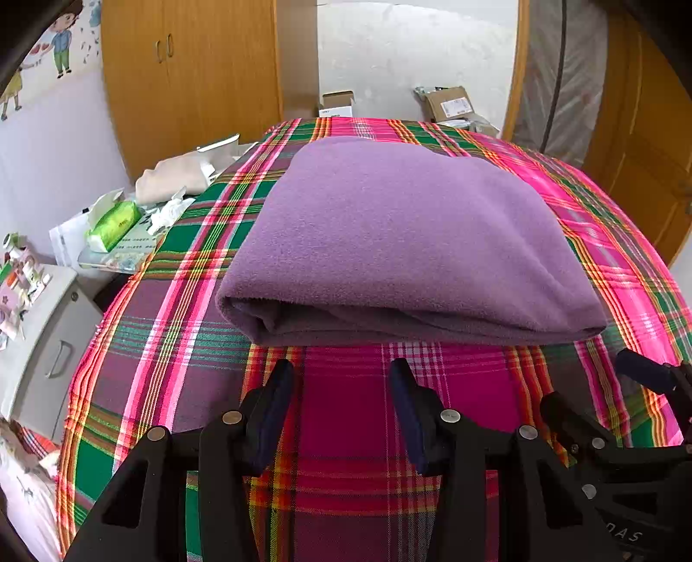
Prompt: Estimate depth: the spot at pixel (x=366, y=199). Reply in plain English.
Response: Close to 0.137 meters.

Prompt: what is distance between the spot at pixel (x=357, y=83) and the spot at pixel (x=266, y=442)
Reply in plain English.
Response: 1.419 meters or so.

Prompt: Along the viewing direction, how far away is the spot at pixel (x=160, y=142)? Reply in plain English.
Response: I'd estimate 0.734 meters.

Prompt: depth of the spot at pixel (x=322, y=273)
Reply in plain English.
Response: Roughly 0.105 meters.

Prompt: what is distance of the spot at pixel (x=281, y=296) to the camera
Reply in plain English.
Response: Maybe 0.104 meters.

